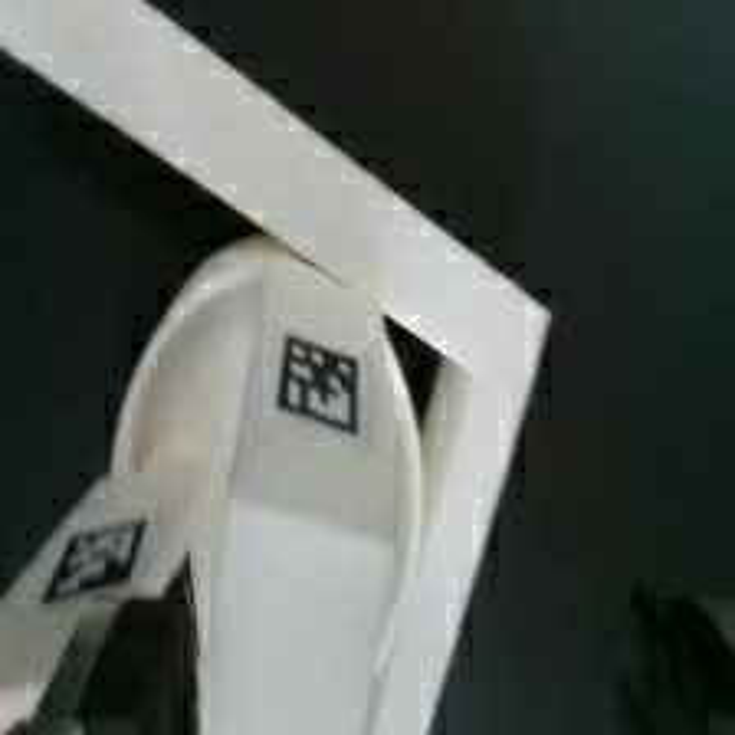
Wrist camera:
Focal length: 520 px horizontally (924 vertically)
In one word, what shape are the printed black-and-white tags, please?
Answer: Square
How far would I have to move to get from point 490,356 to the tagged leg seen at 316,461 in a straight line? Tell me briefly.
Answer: Around 8.2 centimetres, point to point.
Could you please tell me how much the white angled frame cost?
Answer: I can't tell from the photo.
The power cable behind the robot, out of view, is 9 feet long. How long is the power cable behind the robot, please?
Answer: 9 feet
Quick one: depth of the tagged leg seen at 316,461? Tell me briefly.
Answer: 11.4 centimetres from the camera.
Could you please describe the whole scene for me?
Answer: Several white pieces lie against a dark background, including a rounded part and two pieces with black-and-white printed tags. A white angled frame forms a corner around them. Blurry dark shapes, likely the gripper's fingers, show at the lower edges.
